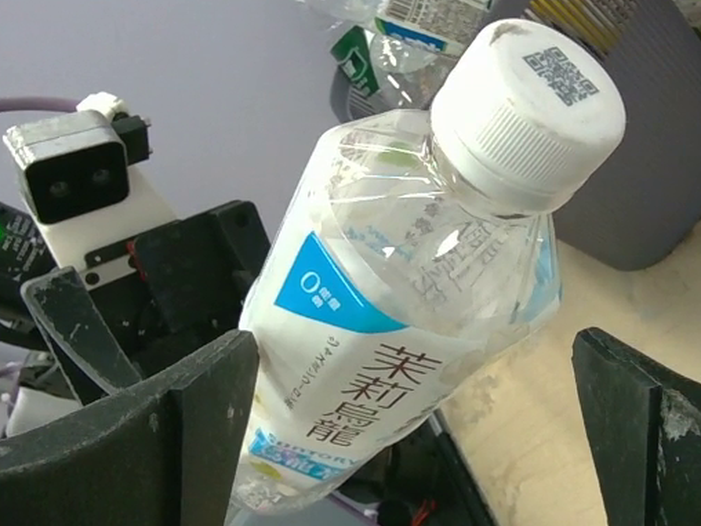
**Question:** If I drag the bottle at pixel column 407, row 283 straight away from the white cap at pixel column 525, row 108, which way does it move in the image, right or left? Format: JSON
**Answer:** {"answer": "left"}

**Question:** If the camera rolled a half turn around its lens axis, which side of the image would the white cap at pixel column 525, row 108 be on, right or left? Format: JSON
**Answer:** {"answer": "left"}

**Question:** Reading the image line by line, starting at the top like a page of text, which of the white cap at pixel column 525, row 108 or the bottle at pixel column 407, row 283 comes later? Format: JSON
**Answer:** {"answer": "the bottle"}

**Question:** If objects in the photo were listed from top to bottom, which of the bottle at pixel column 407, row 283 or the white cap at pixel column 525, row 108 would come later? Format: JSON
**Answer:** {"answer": "the bottle"}

